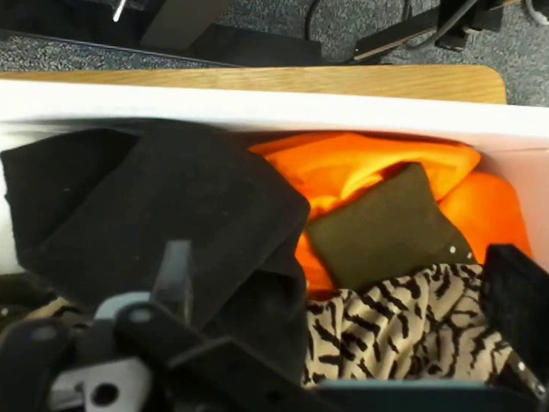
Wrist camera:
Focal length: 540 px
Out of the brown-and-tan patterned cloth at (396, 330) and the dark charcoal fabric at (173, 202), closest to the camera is the dark charcoal fabric.
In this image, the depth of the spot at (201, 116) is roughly 7.8 in.
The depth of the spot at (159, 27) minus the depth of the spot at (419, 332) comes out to 18.4 in.
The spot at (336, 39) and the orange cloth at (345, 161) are 37.3 in apart.
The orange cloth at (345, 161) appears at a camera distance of 11.2 in.
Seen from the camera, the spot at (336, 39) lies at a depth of 45.9 in.
